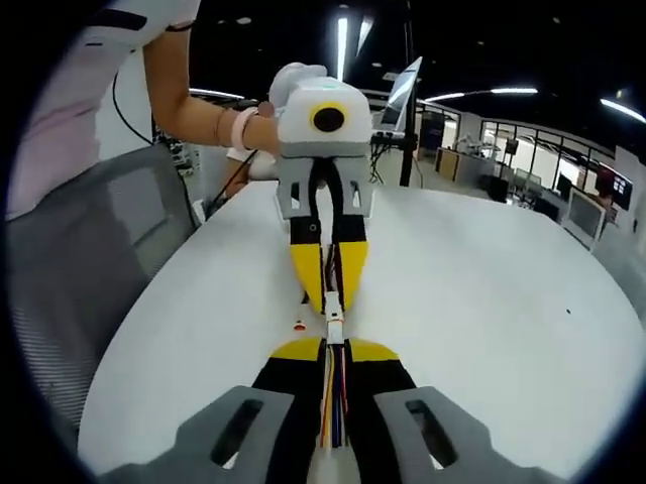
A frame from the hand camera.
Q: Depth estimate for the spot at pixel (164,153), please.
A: ~9.9 inches
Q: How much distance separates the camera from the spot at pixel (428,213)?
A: ~16.2 inches
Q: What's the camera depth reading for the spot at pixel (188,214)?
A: ~11.8 inches
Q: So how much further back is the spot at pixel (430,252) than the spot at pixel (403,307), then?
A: ~3.4 inches
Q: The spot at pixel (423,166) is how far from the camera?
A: ~200.5 inches
